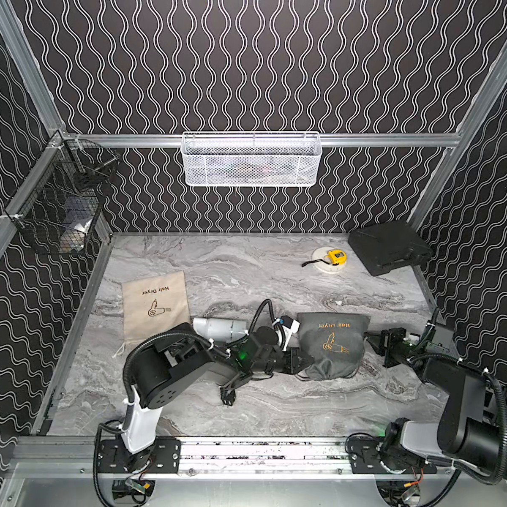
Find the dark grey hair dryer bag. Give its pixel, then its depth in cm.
(332, 342), 88.1 cm
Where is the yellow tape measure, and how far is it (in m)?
(338, 257), 1.125 m
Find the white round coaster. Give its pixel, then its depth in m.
(321, 253), 1.168 m
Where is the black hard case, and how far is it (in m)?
(382, 250), 1.118 m
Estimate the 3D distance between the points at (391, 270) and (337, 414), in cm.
54.0
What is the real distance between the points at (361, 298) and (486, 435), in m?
0.64
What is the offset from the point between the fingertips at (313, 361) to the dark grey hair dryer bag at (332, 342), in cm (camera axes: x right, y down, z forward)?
6.1, -4.3, 2.7
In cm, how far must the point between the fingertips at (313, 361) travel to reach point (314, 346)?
4.9
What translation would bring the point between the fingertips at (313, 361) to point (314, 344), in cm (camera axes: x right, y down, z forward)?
1.3, -3.4, 4.5
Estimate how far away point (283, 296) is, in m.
1.05
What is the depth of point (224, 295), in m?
1.05
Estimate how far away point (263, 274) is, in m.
1.11
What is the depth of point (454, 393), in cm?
48.6
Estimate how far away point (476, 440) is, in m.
0.43
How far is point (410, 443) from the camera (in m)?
0.62
